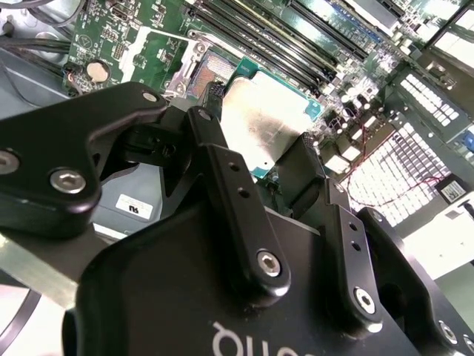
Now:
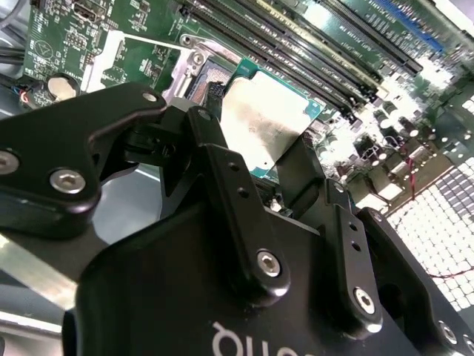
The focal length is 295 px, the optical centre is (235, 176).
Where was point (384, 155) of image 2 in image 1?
[346, 124]
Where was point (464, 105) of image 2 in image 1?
[401, 84]
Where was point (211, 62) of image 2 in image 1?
[211, 51]
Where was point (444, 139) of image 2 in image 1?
[391, 112]
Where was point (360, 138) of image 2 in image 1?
[327, 112]
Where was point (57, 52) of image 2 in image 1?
[95, 43]
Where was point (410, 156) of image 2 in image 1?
[365, 125]
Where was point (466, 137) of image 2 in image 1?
[405, 109]
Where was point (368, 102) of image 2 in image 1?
[329, 81]
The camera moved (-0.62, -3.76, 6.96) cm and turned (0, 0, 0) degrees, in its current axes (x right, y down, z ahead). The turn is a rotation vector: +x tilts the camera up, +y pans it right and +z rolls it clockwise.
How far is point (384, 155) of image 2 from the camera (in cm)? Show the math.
Match in image 1: (346, 124)
Lens distortion: small
Corrected for the turn = (346, 124) rotated by (0, 0, 0) degrees = (346, 124)
Parallax in x = 346 − 384 = -38 px
Pixels from centre = 346 − 235 = 111 px
Depth = (focal length × move right − pixels from centre × move ahead) ÷ parallax = (295 × (-0.62) − 111 × 6.96) ÷ (-38) = (-182.9 − 772.56) ÷ (-38) = -955.46 ÷ (-38) = 25.1 cm
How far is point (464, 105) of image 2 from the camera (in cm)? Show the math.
Match in image 1: (401, 84)
Lens distortion: small
Corrected for the turn = (401, 84) rotated by (0, 0, 0) degrees = (401, 84)
Parallax in x = 401 − 464 = -63 px
Pixels from centre = 401 − 235 = 166 px
Depth = (focal length × move right − pixels from centre × move ahead) ÷ parallax = (295 × (-0.62) − 166 × 6.96) ÷ (-63) = (-182.9 − 1155.36) ÷ (-63) = -1338.26 ÷ (-63) = 21.2 cm
